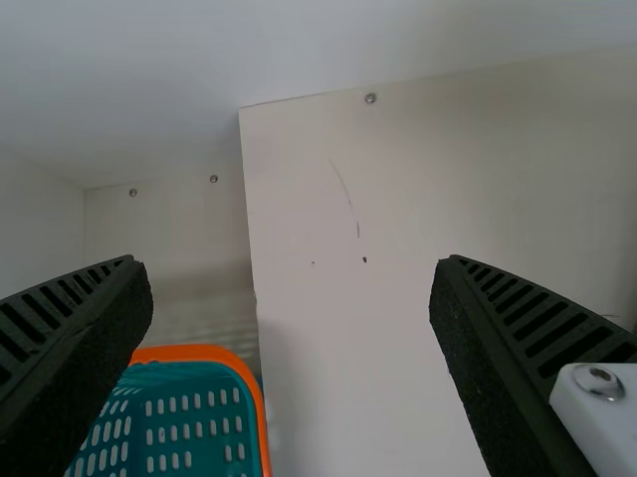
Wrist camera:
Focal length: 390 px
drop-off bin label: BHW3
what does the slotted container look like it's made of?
It looks like molded plastic.
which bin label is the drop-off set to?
BHW3
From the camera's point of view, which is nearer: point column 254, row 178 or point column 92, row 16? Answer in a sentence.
I'd say point column 92, row 16.
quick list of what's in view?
Basket, white panels, screws, black gripper fingers
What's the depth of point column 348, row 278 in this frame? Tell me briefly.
Depth: 43.3cm.
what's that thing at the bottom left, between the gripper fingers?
It's a teal basket with slotted holes and an orange rim.
